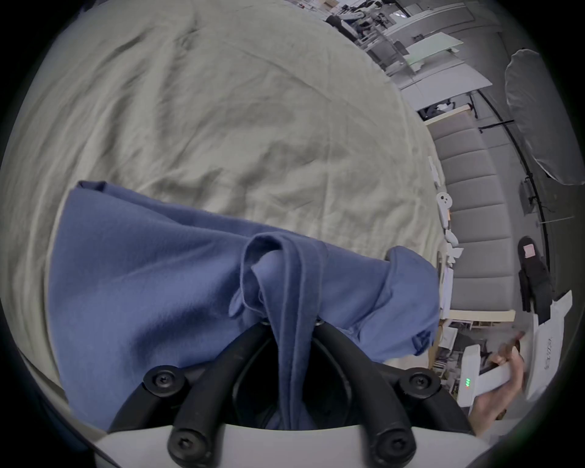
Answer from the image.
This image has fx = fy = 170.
Find the distance between point (x=170, y=245) and the camera. Use centimetres. 8.7
Find the distance between point (x=234, y=197) and the camera. Use centimetres. 11.1
Find the distance between point (x=389, y=289) and the camera. Use centimetres. 16.4
Find the distance between point (x=289, y=215) and the camera. Use centimetres. 13.1
Find the distance between point (x=387, y=211) and the camera. Use centimetres. 21.7
Find the distance between point (x=187, y=246) and the camera. Use centimetres. 9.2
